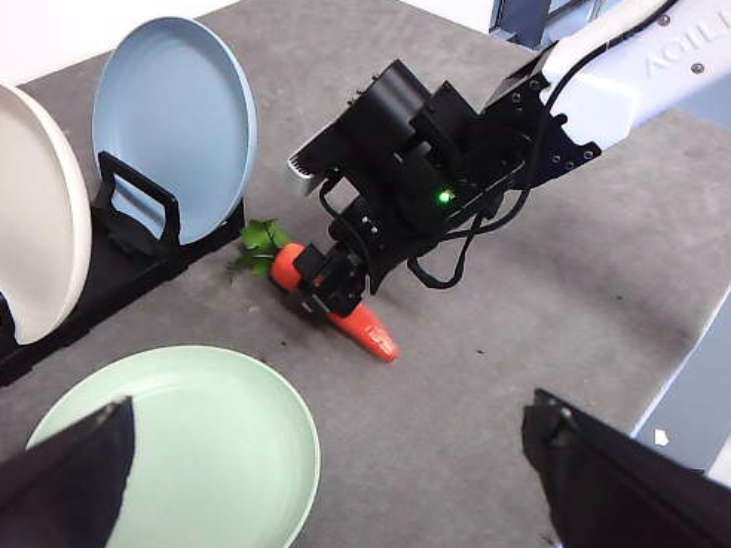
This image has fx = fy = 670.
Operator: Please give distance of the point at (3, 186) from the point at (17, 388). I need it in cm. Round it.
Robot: My estimate is 16 cm.
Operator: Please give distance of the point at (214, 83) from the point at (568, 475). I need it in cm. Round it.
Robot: My estimate is 54 cm.
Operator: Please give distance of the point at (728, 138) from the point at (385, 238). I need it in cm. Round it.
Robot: My estimate is 57 cm.
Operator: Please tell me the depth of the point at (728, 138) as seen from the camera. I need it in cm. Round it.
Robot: About 85 cm from the camera.
